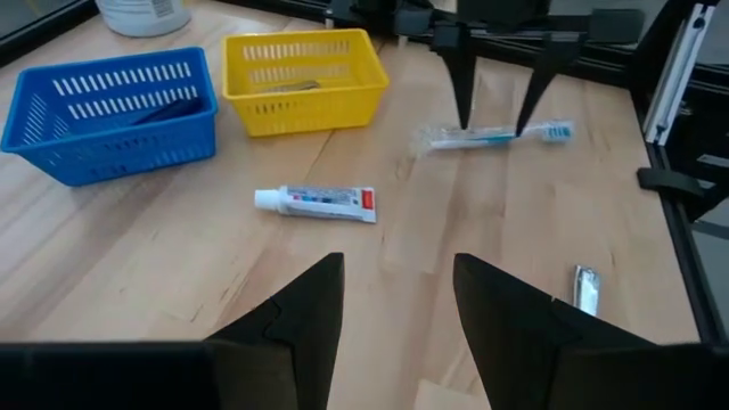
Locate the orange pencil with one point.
orange pencil not visible

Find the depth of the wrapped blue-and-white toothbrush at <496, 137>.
roughly 385 mm

